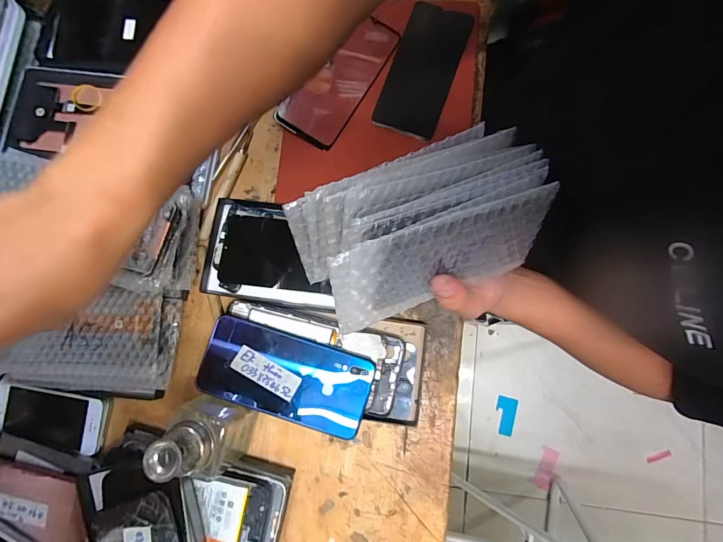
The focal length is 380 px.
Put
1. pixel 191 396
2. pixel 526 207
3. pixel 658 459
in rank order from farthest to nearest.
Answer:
pixel 658 459 > pixel 191 396 > pixel 526 207

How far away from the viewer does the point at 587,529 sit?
3.047 ft

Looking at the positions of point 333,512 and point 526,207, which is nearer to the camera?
point 526,207

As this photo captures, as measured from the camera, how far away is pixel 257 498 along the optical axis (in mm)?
355

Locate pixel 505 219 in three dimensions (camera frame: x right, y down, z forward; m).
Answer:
(0.103, -0.037, 0.276)

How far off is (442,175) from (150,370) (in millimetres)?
327

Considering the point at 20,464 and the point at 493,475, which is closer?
the point at 20,464

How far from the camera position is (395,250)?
0.802ft

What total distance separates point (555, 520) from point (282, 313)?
0.98 meters

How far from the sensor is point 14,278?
0.20m

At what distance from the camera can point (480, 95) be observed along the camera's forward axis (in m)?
0.42

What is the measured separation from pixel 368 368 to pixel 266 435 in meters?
0.13

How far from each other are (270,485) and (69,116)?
41.0 centimetres

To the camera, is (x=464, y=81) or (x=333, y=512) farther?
(x=464, y=81)

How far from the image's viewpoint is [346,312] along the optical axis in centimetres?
27.8

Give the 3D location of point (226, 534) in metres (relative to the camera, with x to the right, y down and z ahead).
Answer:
(-0.123, 0.240, 0.350)

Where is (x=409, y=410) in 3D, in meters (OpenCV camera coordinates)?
(0.047, 0.136, 0.377)

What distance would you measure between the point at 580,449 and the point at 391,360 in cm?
86.4

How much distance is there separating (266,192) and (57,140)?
0.678 feet

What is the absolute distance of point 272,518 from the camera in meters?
0.36

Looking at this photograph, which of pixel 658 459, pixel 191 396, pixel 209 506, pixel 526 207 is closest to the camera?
pixel 526 207

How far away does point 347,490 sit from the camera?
1.226 feet

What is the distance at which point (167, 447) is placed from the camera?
27.8 cm
